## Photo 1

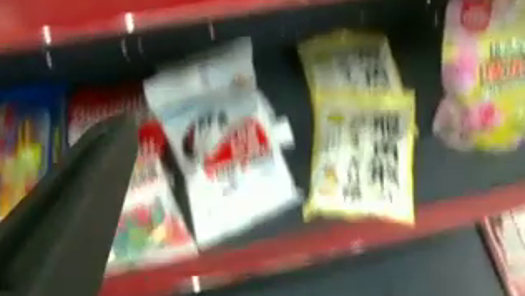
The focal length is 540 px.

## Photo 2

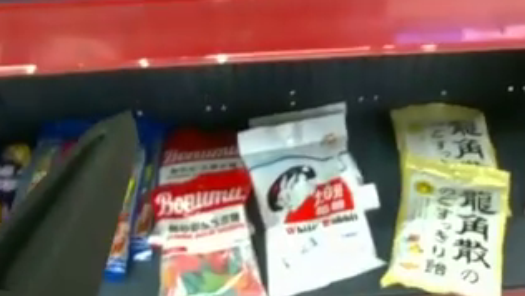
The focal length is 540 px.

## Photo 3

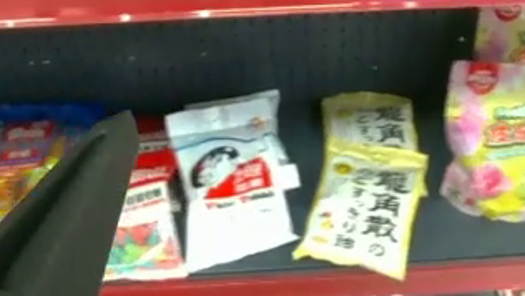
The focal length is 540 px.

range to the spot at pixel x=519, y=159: 61.8 cm
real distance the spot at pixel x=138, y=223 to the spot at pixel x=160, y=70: 23.1 cm
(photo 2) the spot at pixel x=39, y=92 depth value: 75.4 cm
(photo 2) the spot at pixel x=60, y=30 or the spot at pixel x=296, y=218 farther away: The spot at pixel x=296, y=218
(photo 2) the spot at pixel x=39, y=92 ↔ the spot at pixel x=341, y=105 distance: 40.8 cm
